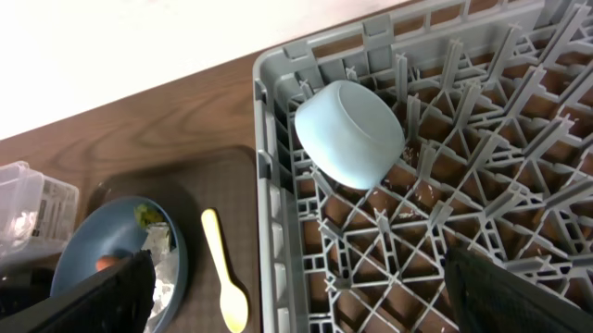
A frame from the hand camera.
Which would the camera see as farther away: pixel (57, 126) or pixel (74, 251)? pixel (57, 126)
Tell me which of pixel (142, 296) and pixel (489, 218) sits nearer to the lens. pixel (142, 296)
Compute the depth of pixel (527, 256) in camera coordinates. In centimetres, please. 28.1
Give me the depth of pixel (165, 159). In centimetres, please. 48.4
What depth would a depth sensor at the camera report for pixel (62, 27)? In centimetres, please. 42.6
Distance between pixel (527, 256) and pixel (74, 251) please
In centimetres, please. 54.4
